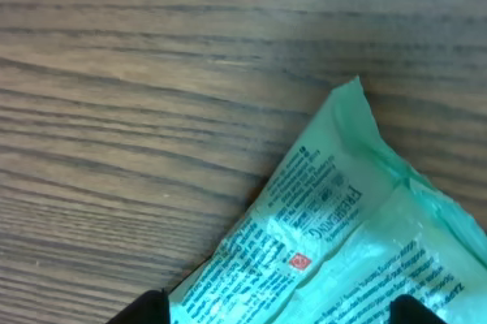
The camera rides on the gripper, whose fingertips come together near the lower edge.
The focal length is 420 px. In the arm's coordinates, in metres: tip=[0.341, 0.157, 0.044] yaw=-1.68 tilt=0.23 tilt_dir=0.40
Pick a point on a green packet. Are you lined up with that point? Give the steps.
Green packet: at (352, 237)
Where the gripper would land: (294, 259)
Offset right in the picture ~ 0.016 m
Offset up in the picture ~ 0.009 m
Picture right, in the arm's axes = (cos(yaw), sin(yaw)) = (cos(-1.68), sin(-1.68)) = (-0.109, -0.994)
Picture up, in the arm's axes = (-sin(yaw), cos(yaw)) = (0.994, -0.109)
Move = offset right * picture right + offset up * picture up = 0.016 * (-0.109, -0.994) + 0.009 * (0.994, -0.109) = (0.007, -0.017) m
New position = tip + move = (0.341, 0.157) + (0.007, -0.017) = (0.348, 0.140) m
Distance to move = sqrt(0.007**2 + (-0.017)**2) = 0.018 m
Lined up (within 0.02 m)? 0.018 < 0.02, so yes
